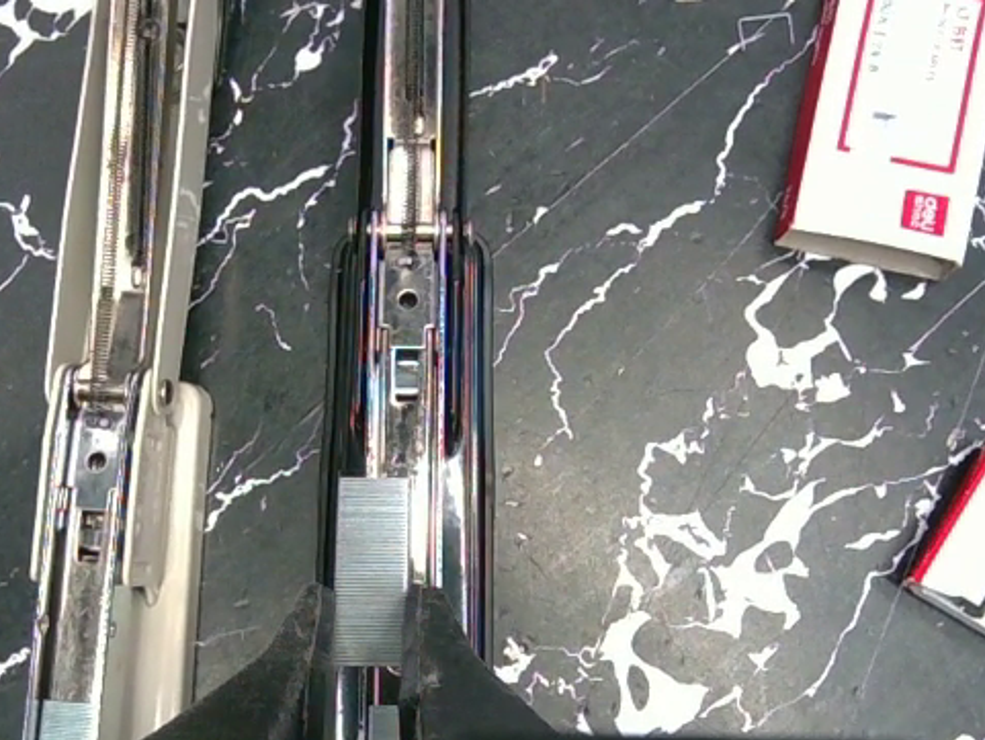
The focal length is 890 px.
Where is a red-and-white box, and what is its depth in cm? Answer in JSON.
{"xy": [910, 52], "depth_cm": 19.9}
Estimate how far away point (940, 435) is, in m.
0.203
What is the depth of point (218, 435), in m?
0.210
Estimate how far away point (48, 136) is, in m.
0.218
